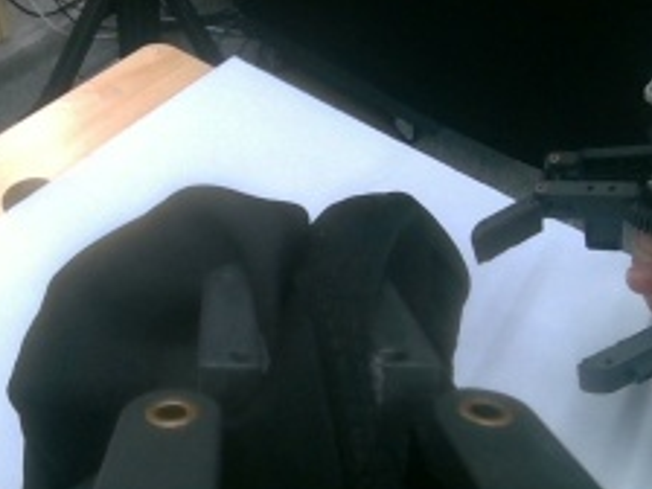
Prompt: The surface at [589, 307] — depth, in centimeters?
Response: 50.1 centimetres

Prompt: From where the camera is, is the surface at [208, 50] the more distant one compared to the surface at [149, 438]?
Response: yes

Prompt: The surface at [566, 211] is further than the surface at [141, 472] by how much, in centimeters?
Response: 30.3 centimetres

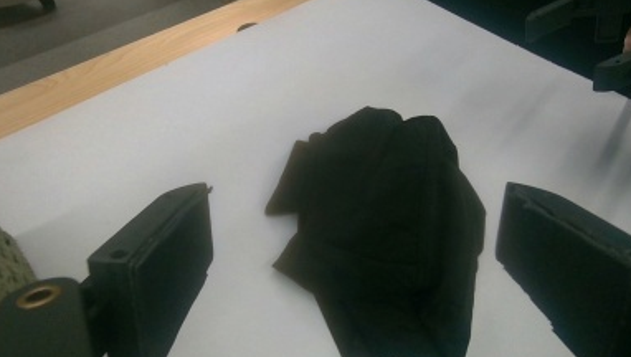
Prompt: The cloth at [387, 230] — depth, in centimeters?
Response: 24.8 centimetres

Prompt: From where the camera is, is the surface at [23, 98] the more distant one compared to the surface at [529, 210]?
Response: yes

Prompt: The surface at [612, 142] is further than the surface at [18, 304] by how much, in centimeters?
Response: 35.1 centimetres

